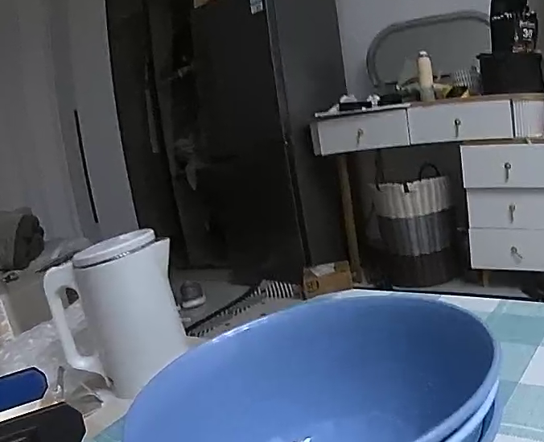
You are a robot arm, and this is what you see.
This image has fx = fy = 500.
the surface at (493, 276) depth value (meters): 1.844
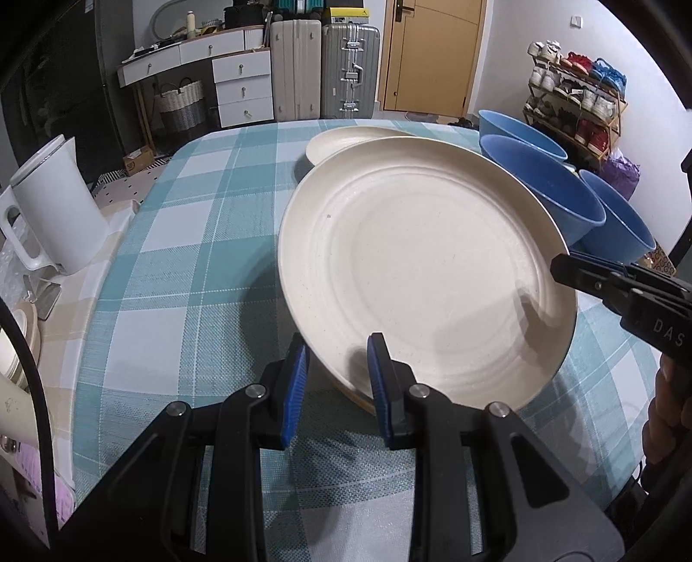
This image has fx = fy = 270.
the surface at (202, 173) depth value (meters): 0.332
